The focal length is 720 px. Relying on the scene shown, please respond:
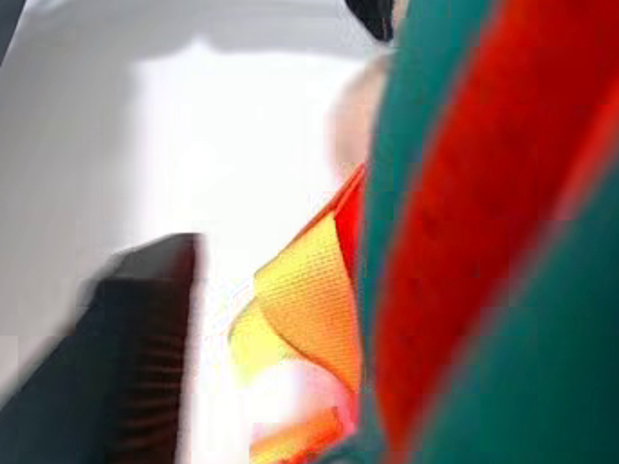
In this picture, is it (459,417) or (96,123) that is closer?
(459,417)

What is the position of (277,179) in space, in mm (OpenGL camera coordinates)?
(-14, 22, -303)

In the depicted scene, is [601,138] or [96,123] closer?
[601,138]

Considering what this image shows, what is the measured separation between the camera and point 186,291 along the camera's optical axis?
0.295 ft

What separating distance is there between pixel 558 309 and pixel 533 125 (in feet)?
0.049

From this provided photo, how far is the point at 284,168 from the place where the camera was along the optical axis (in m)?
0.306

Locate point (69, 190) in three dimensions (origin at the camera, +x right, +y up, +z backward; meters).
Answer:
(-0.102, 0.018, -0.301)

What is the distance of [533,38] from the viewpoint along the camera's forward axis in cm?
5.6

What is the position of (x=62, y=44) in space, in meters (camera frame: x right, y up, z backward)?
(-0.130, 0.099, -0.365)

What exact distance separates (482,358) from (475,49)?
0.088 feet

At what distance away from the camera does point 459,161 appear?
0.207ft

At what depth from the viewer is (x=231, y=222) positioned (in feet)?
0.944

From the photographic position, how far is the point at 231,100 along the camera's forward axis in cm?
33.5

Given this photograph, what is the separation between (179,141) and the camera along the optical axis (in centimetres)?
31.8

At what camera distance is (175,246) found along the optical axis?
0.328ft

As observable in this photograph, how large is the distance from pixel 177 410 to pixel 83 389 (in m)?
0.014

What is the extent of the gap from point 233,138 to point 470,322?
0.868 ft

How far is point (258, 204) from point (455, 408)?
0.763ft

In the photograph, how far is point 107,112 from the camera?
33.1 cm
